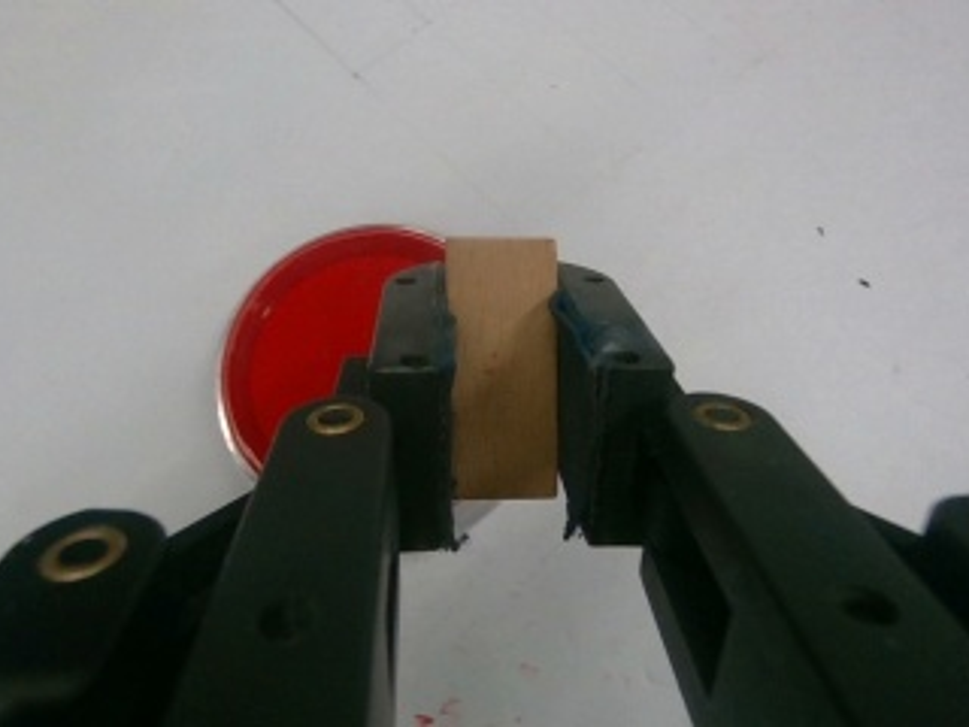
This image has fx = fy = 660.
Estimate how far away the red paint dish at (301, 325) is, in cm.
16.8
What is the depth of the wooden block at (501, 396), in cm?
10.0
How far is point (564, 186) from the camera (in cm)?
19.3
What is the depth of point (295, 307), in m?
0.17
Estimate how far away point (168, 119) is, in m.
0.21
